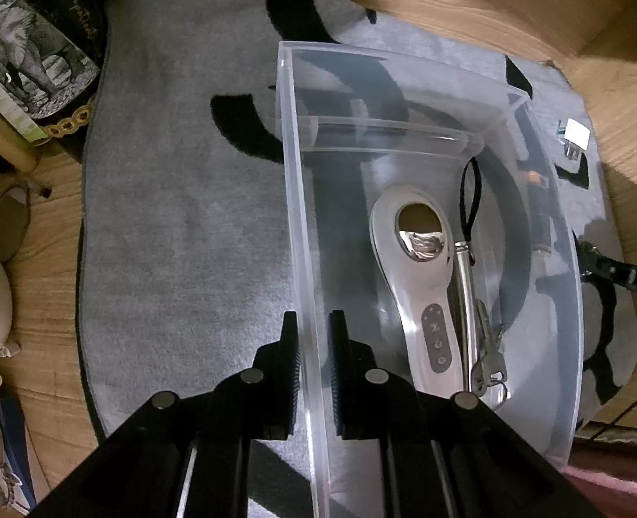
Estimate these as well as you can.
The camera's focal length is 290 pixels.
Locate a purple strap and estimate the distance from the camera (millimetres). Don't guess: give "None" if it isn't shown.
None
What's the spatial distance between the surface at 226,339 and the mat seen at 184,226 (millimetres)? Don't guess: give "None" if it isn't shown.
approx 70mm
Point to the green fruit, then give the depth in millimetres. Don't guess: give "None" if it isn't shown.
None
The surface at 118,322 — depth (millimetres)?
Around 141mm.
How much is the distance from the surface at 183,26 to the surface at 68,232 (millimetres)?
That's roughly 160mm.
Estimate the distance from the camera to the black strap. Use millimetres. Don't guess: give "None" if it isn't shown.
The black strap sits about 187mm away.
